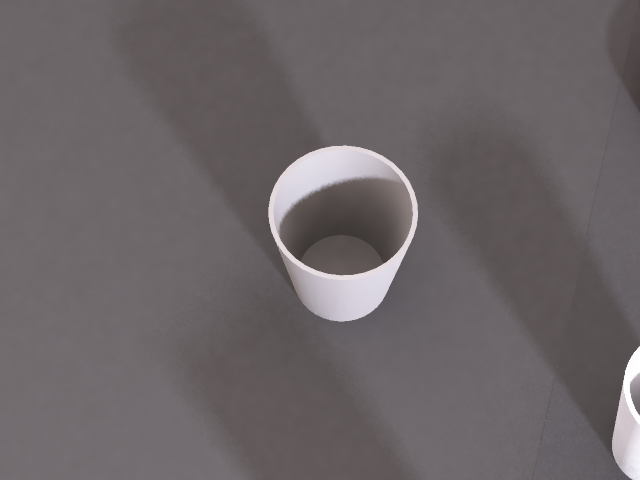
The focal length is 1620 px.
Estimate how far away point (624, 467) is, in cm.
97.6
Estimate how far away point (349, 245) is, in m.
1.05
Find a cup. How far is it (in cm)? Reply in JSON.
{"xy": [342, 228], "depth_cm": 104.2}
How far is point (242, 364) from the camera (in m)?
1.02
